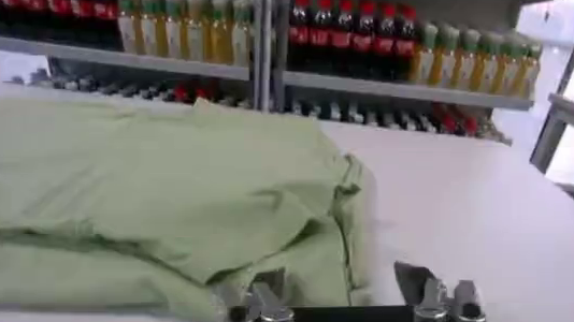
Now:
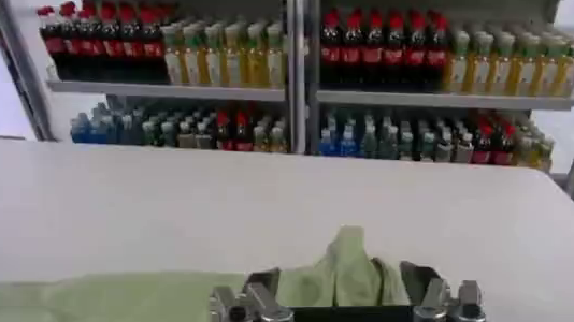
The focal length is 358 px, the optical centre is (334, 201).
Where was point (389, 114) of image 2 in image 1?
[355, 104]
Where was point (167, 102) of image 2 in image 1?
[118, 74]
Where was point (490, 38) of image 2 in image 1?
[457, 32]
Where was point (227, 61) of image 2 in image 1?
[188, 32]
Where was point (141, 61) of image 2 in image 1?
[90, 23]
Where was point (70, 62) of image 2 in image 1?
[6, 17]
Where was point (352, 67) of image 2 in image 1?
[320, 49]
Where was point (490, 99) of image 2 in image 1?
[454, 93]
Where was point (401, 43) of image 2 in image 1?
[370, 30]
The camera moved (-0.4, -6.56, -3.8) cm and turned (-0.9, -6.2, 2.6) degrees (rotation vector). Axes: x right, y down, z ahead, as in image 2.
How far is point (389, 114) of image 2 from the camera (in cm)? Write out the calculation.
In image 1: (355, 104)
Lens distortion: small
Corrected for the turn = (355, 104) rotated by (0.9, 6.2, -2.6) degrees = (390, 95)
Shift in y = 95 - 114 = -19 px
Pixels from centre = 95 - 201 = -106 px
Depth = (focal length * move down - pixels from centre * move ahead) / shift = (358 * (-6.56) - (-106) * (-3.8)) / (-19) = (-2348.48 - 402.8) / (-19) = -2751.28 / (-19) = 144.8 cm
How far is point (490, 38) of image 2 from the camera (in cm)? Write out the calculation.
In image 1: (457, 32)
Lens distortion: small
Corrected for the turn = (457, 32) rotated by (0.9, 6.2, -2.6) degrees = (495, 11)
Shift in y = 11 - 38 = -27 px
Pixels from centre = 11 - 201 = -190 px
Depth = (focal length * move down - pixels from centre * move ahead) / shift = (358 * (-6.56) - (-190) * (-3.8)) / (-27) = (-2348.48 - 722) / (-27) = -3070.48 / (-27) = 113.7 cm
